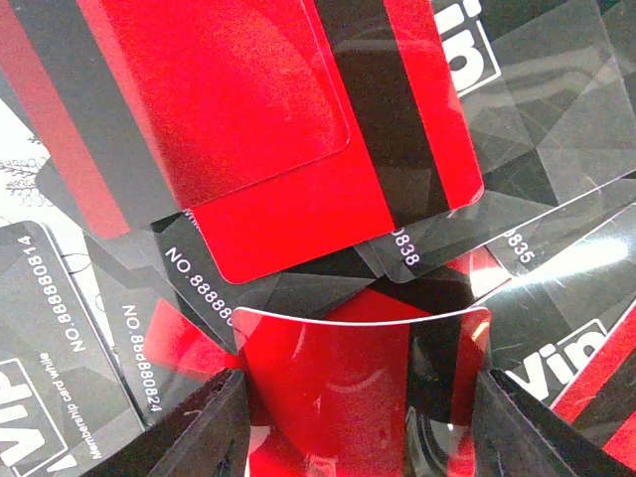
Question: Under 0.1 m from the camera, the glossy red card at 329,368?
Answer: Yes

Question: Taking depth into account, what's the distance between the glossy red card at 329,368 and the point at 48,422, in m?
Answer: Approximately 0.071 m

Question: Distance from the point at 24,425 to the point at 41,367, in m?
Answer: Approximately 0.017 m

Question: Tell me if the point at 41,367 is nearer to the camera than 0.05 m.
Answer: No

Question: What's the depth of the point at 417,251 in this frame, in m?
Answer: Approximately 0.085 m

